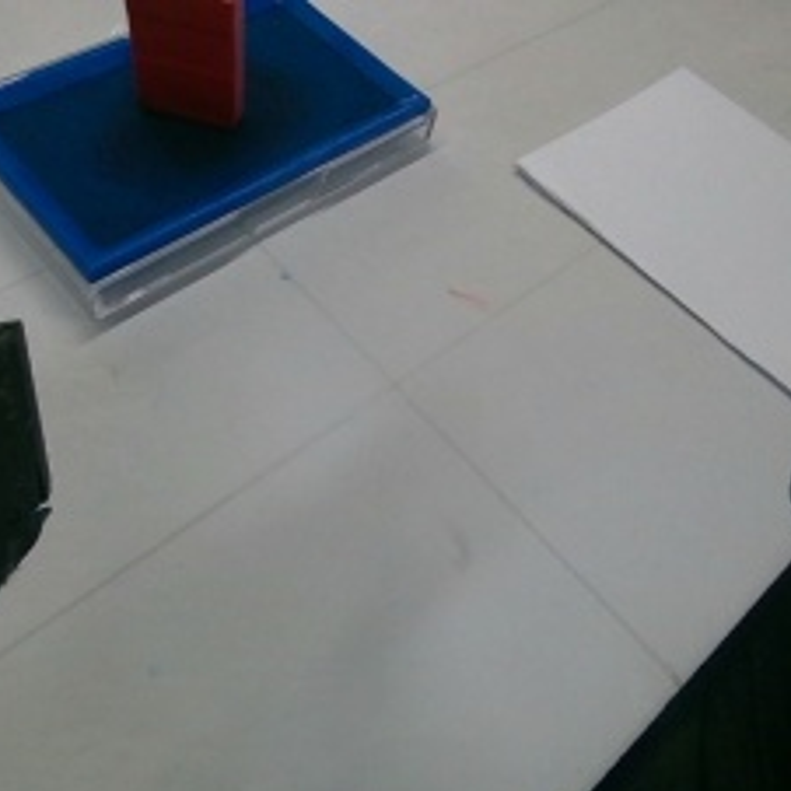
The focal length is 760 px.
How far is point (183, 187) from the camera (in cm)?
22.8
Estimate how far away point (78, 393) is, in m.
0.20
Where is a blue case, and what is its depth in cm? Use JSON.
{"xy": [152, 166], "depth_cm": 23.1}
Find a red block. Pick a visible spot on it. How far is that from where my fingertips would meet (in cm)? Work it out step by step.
Where the fingertips would meet: at (401, 387), depth: about 10.8 cm
Red block: at (190, 54), depth: about 22.3 cm
Forward = object depth - fingertip depth = 22.3 - 10.8 = 11.5 cm
Right of the fingertips: about -5.7 cm
Down from the fingertips: about -10.4 cm
Total distance = sqrt(forward^2 + right^2 + down^2) = sqrt(11.5^2 + (-5.7)^2 + (-10.4)^2) = 16.5 cm
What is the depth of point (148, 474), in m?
0.20
